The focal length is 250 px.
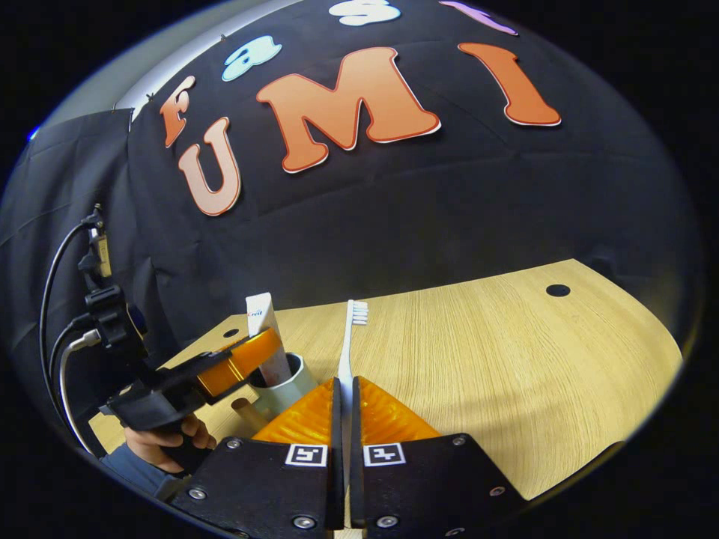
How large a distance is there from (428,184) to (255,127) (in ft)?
1.530

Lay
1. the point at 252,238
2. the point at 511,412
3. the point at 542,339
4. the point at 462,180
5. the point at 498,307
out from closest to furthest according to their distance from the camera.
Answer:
the point at 511,412, the point at 542,339, the point at 498,307, the point at 462,180, the point at 252,238

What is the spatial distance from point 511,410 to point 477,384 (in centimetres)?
6.3

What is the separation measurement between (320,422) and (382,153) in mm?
505

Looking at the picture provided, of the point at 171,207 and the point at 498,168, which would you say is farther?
the point at 171,207

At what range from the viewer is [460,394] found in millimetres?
217

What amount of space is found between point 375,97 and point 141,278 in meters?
1.068

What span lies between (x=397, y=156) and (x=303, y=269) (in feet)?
1.306

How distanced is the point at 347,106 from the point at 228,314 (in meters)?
0.855

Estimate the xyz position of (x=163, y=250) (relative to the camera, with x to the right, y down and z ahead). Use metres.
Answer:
(-0.816, -0.100, 0.751)

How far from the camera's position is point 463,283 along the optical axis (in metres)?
0.497

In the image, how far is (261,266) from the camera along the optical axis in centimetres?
66.2

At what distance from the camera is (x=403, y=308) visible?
1.553ft

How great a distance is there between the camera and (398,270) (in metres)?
0.558

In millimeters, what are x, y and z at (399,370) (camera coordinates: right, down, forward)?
(56, 153, 291)

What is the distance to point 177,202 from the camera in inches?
25.70

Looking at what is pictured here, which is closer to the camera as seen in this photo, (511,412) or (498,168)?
(511,412)

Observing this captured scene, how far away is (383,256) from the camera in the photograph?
21.72 inches

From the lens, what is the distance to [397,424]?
3.41 inches

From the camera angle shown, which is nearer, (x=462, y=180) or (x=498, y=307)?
(x=498, y=307)

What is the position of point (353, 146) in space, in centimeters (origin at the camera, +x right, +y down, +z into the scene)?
(-0.9, -29.8, 44.8)

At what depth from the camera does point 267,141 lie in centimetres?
48.8

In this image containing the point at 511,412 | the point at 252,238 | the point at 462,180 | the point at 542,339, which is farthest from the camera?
the point at 252,238
